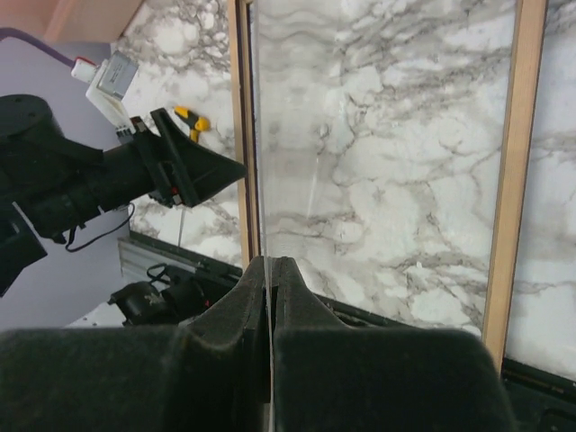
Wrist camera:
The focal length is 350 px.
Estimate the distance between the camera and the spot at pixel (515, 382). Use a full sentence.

From the look of it, the spot at pixel (515, 382) is 33.4 cm from the camera.

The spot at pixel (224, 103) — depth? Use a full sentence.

The spot at pixel (224, 103) sits 50.5 cm from the camera.

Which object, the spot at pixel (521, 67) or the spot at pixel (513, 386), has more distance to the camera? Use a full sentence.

From the camera's viewpoint, the farther of the spot at pixel (521, 67) and the spot at pixel (513, 386) is the spot at pixel (513, 386).

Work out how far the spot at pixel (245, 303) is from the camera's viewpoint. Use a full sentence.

The estimated depth of the spot at pixel (245, 303) from the camera is 9.2 cm.

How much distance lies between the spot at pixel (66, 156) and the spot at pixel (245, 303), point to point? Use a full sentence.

A string stretched from the spot at pixel (66, 156) to the spot at pixel (245, 303) would measure 28.6 cm.

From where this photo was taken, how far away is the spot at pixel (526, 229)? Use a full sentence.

Seen from the camera, the spot at pixel (526, 229) lies at a depth of 30.4 cm.

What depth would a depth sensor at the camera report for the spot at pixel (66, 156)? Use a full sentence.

From the viewpoint of this photo, the spot at pixel (66, 156) is 30.0 cm away.

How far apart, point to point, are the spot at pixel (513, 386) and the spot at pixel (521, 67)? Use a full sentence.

The straight-line distance between the spot at pixel (513, 386) and the spot at pixel (521, 67) is 28.8 cm.

